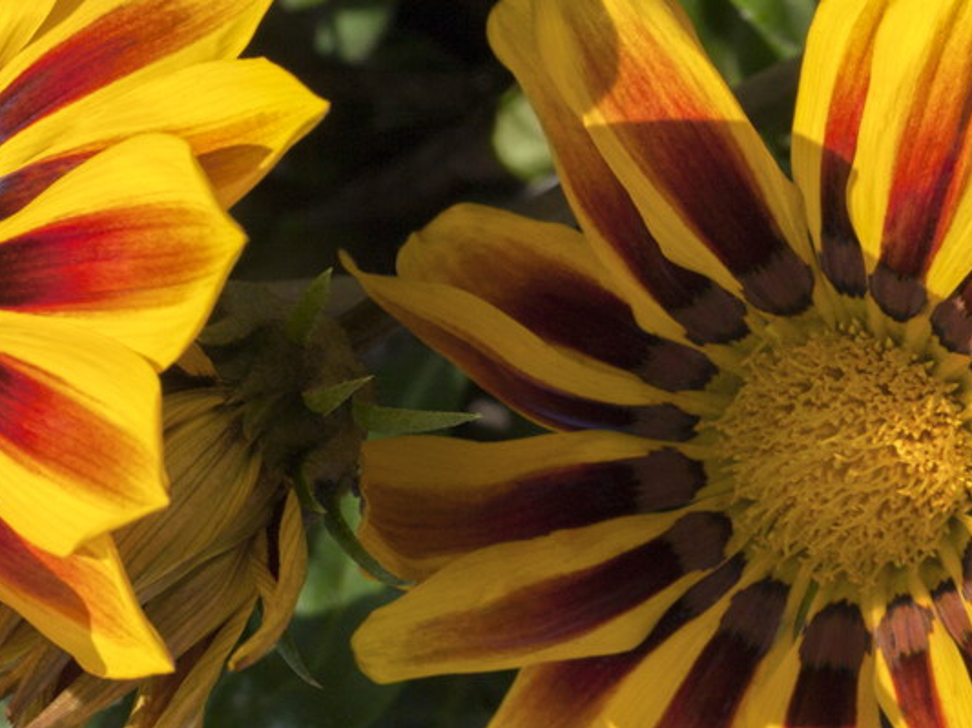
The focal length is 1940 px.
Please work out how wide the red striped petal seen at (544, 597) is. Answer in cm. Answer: around 0.9 cm
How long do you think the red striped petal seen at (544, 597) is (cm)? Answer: around 3.0 cm
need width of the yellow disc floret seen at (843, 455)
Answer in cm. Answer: around 2.1 cm
